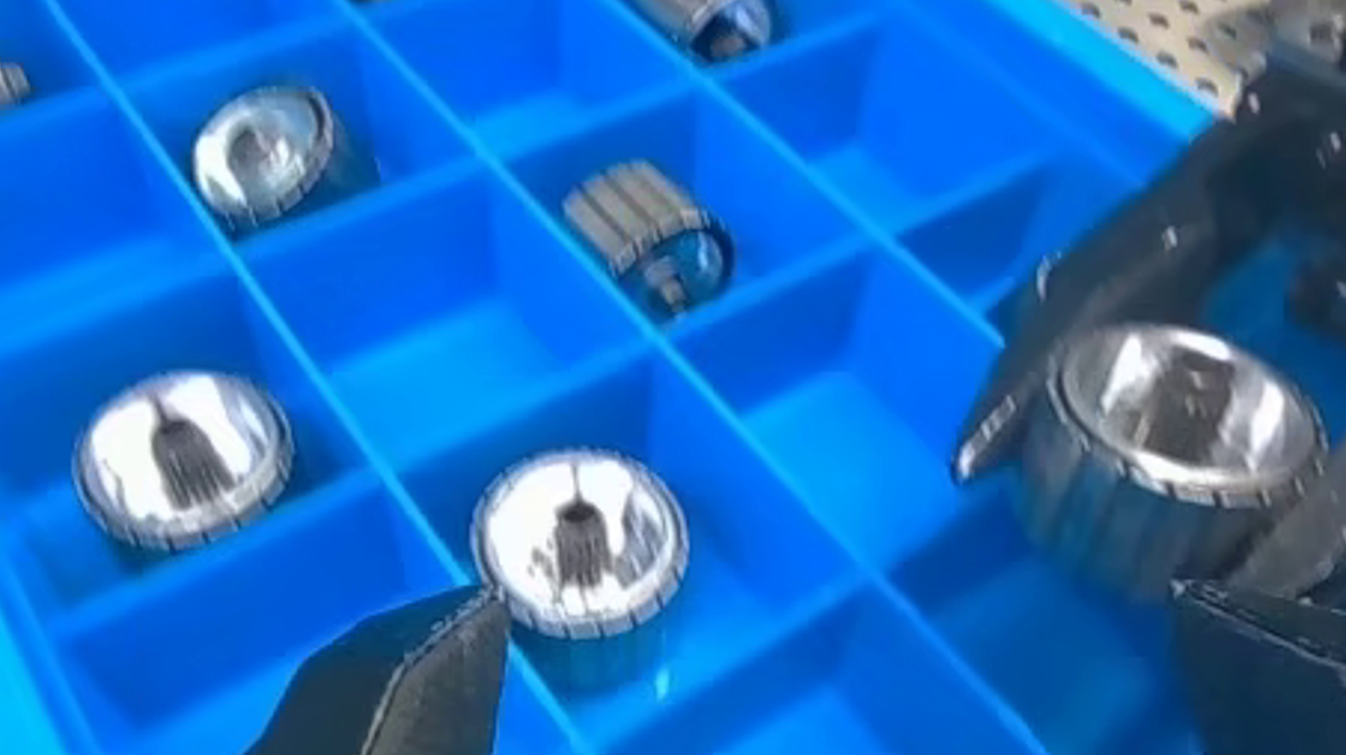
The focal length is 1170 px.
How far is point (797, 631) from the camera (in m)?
0.175
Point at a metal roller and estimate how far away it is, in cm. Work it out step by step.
Position in the image: (1166, 441)
Edges: (1103, 581), (1223, 341)
Span in pixels = √((1223 − 1103)² + (581 − 341)²) = 268 px
Real span ≈ 3.5 cm
Depth = focal length × real span ÷ span in pixels = 1170 × 3.5 ÷ 268 = 15.3 cm
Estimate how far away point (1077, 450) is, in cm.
14.6
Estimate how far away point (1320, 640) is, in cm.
8.1
